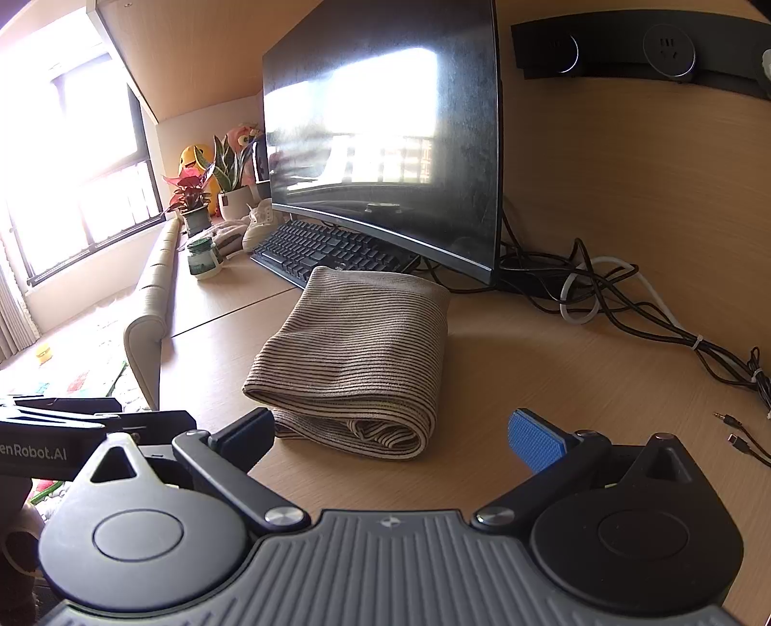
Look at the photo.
distance the striped garment at (349, 374) and the curved monitor at (384, 107)
Answer in centimeters.
Answer:
30.2 centimeters.
Grasp planning: width of the striped garment at (349, 374) in centimeters?
Answer:
15.0 centimeters.
Can you see whether the striped garment at (349, 374) or the curved monitor at (384, 107) is farther from the camera?
Answer:
The curved monitor.
how far away is the green-lidded jar at (205, 261) from the camera in this shot
Answer in centimeters.
Answer:
70.5 centimeters.
